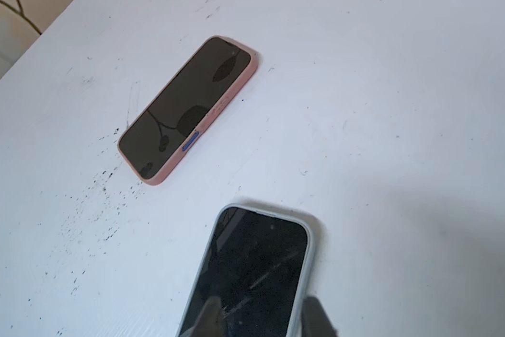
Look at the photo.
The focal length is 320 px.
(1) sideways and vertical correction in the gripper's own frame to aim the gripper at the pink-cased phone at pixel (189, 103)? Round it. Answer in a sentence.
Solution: It's 7 cm to the left and 3 cm down in the gripper's frame.
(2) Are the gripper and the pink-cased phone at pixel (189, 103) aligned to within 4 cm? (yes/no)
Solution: no
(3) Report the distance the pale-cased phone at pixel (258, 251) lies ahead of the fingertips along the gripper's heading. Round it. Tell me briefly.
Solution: 10 cm more.
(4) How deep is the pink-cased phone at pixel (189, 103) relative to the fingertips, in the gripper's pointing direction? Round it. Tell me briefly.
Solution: Still 23 cm.
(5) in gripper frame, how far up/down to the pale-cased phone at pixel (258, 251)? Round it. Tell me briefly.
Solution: Move the gripper 8 cm down.
